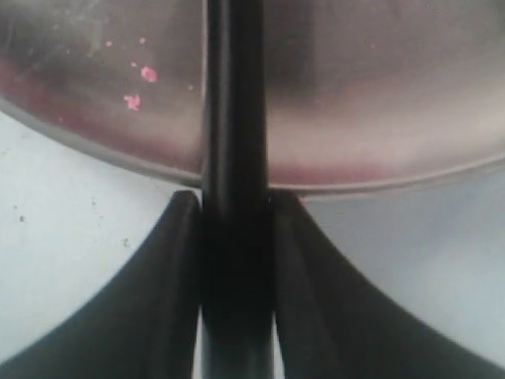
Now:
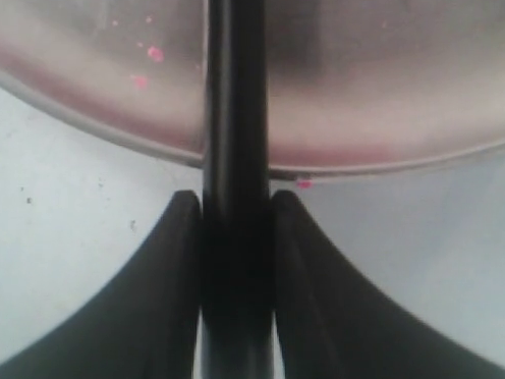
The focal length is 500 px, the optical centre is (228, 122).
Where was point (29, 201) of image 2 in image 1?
[22, 219]
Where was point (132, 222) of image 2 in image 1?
[125, 240]
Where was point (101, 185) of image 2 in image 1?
[94, 204]
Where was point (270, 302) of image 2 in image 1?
on the gripper
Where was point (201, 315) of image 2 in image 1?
on the gripper
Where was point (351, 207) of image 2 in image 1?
[342, 224]
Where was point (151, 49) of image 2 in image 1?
[144, 69]
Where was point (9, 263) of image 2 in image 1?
[3, 282]
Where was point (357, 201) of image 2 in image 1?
[348, 218]
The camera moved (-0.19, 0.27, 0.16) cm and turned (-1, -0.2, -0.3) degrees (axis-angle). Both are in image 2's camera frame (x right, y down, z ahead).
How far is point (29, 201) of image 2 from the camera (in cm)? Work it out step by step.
Match in image 1: (22, 219)
Lens distortion: small
With the camera's turn undone = (22, 219) rotated by (1, 0.2, 0.3) degrees = (24, 209)
Parallax in y = 209 − 201 = 8 px, too small to triangulate
Depth ≈ 14.1 cm
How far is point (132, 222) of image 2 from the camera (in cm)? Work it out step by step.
Match in image 1: (125, 240)
Lens distortion: small
With the camera's turn undone = (125, 240) rotated by (1, 0.2, 0.3) degrees = (127, 230)
Parallax in y = 230 − 222 = 8 px, too small to triangulate
Depth ≈ 13.9 cm
